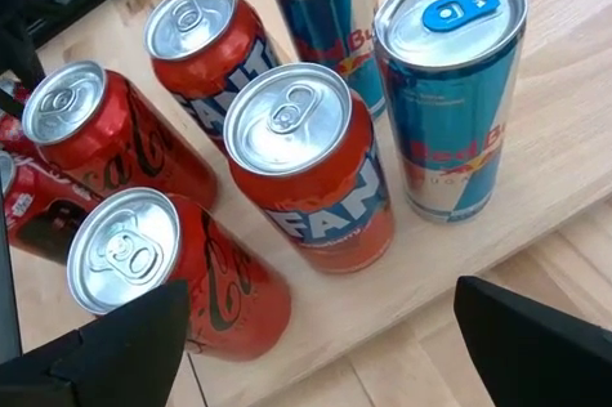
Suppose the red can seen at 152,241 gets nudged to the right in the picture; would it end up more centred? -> yes
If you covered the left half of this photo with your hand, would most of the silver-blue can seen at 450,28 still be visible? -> yes
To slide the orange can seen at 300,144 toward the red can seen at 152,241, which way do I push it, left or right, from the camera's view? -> left
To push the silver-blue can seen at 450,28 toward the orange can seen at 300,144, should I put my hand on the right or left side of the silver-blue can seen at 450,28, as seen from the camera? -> right
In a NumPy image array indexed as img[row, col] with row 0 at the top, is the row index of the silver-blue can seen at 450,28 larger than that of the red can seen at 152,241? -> no
